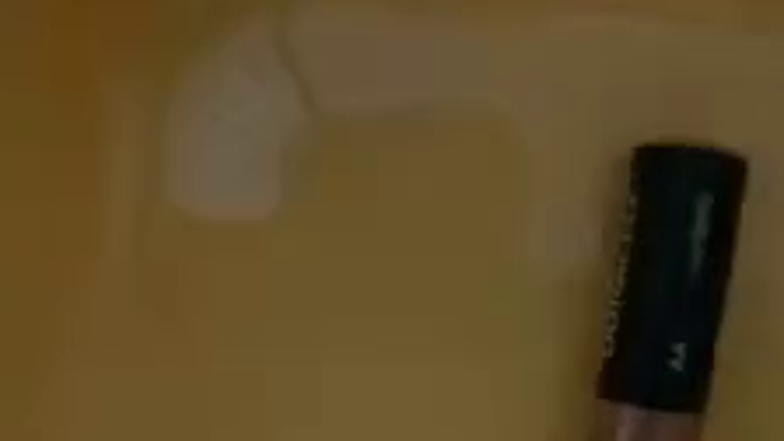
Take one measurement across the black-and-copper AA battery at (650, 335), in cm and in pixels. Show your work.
Actual size ~ 1.4 cm
Opposite edges: (608, 329), (715, 346)
Apparent size = sqrt((715 - 608)**2 + (346 - 329)**2) = 108 px
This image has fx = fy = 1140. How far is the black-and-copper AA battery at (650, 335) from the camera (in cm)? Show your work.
Depth = focal length * actual size / apparent size = 1140 * 1.4 / 108 = 14.8 cm
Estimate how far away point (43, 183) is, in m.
0.151
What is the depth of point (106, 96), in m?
0.150
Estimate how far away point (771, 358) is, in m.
0.152
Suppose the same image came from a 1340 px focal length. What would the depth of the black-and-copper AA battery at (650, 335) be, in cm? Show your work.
Depth = focal length * actual size / apparent size = 1340 * 1.4 / 108 = 17.4 cm
